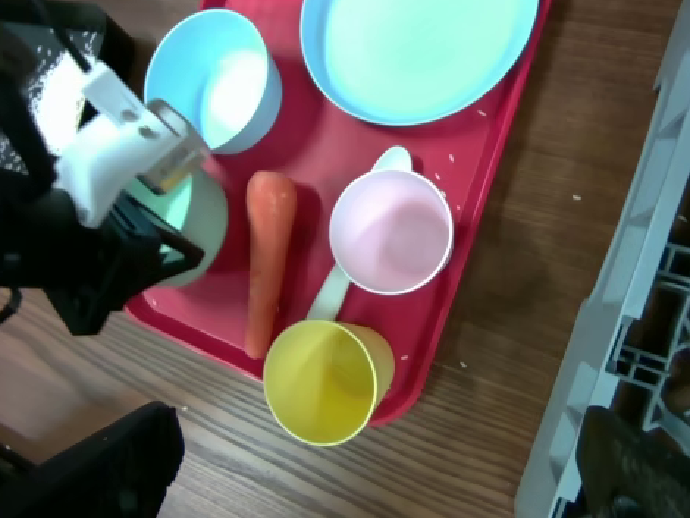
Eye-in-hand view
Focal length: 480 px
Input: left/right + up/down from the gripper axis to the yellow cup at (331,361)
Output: To line the gripper up with the yellow cup at (331,361) in its own frame, it should move 3.3 cm left and 15.0 cm down.
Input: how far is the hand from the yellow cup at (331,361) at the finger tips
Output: The separation between the fingertips and the yellow cup at (331,361) measures 26.6 cm.
